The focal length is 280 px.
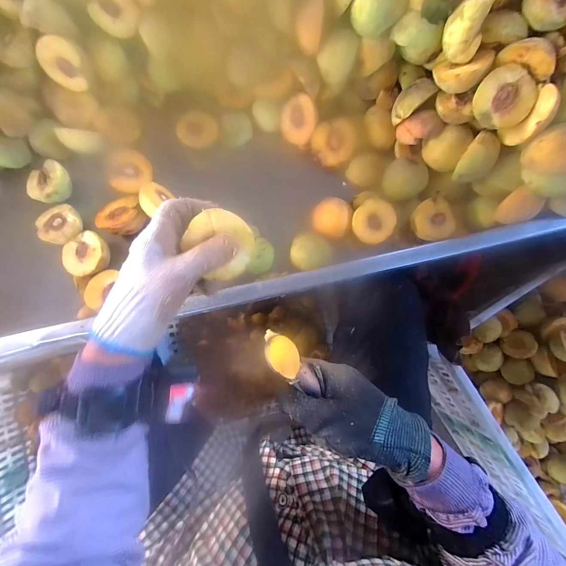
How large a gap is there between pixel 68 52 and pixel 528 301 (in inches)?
34.77

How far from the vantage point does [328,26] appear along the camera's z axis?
0.349m

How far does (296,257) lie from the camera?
407 mm

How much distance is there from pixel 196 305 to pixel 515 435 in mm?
666

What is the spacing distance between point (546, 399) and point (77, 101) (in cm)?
93.6

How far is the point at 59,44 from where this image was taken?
1.188ft

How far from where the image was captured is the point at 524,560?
210mm

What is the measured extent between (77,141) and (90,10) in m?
0.163

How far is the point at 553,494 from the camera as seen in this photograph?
608 millimetres

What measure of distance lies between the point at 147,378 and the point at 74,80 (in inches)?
17.08

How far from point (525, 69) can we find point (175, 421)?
0.508 metres

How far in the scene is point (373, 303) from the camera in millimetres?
373

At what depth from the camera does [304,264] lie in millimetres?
407

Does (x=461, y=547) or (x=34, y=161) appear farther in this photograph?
(x=34, y=161)

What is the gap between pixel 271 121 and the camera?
0.434 meters

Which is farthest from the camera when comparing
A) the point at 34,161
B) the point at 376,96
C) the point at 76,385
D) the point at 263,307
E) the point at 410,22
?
the point at 263,307

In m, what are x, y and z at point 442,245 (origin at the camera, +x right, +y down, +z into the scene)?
(0.216, -0.050, 0.382)

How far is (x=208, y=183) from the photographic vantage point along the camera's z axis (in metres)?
0.468

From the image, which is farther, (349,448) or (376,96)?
(376,96)

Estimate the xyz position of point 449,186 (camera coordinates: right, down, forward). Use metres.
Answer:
(0.235, -0.137, 0.400)

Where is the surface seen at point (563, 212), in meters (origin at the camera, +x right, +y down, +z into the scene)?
(0.361, -0.090, 0.364)

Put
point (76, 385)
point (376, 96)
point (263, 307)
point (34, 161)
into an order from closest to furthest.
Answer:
point (76, 385)
point (376, 96)
point (34, 161)
point (263, 307)

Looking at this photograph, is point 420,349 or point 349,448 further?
point 420,349
